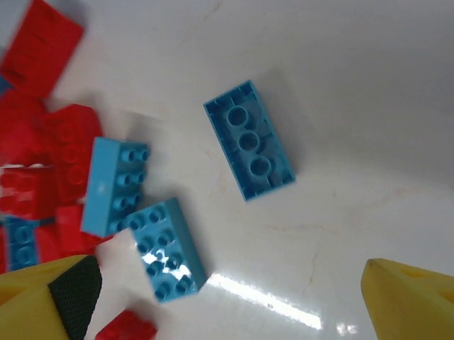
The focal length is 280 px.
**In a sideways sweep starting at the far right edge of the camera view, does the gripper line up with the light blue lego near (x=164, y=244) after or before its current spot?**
after

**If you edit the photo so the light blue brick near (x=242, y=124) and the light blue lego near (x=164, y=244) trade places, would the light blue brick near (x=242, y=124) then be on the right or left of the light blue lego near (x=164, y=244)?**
left

